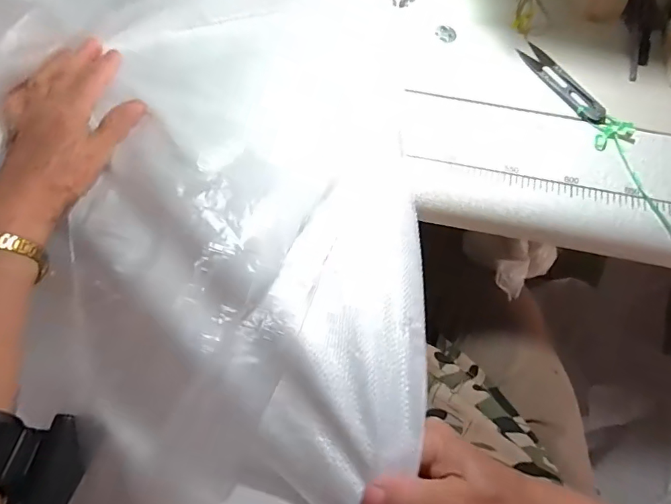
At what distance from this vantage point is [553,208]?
36.0cm

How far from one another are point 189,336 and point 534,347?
37.9 centimetres

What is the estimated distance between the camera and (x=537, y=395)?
472 millimetres

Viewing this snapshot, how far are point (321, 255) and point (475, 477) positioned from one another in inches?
6.69

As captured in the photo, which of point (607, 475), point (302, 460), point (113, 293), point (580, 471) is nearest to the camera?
point (302, 460)

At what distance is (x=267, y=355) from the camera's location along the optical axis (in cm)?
31.0

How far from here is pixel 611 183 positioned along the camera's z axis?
1.180 ft

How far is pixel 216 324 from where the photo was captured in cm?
31.3

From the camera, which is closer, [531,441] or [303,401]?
[303,401]

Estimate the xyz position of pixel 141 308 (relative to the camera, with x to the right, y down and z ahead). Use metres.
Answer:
(-0.134, 0.039, 0.342)

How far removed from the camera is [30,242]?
35.3cm

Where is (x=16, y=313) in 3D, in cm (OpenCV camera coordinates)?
(-21.2, 4.0, 33.4)

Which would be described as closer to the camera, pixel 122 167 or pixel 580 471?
pixel 122 167

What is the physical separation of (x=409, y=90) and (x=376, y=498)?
0.314 meters

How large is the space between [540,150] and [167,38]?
34.5 cm

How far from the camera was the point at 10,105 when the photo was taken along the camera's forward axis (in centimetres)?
39.8

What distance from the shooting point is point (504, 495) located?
0.275 metres

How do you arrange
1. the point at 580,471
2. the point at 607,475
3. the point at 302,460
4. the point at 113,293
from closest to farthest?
the point at 302,460
the point at 113,293
the point at 580,471
the point at 607,475

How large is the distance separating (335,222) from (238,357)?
4.54 inches

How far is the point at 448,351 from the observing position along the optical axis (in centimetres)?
55.6

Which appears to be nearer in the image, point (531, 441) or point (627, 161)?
point (627, 161)

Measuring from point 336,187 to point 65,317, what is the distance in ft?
0.724

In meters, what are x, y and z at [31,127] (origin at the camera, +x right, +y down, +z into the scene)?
(-0.233, -0.097, 0.374)
